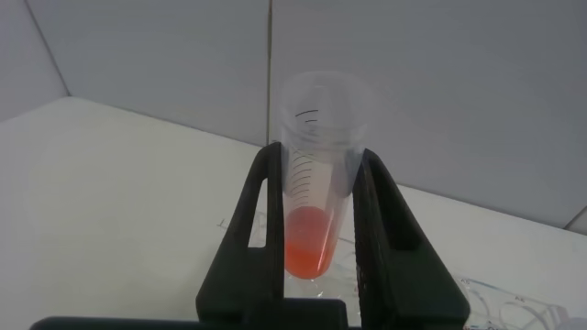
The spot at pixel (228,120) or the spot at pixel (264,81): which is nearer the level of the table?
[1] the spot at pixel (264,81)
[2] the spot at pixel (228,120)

[2]

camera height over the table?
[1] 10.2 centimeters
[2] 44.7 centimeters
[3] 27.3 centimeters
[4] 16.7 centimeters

[3]

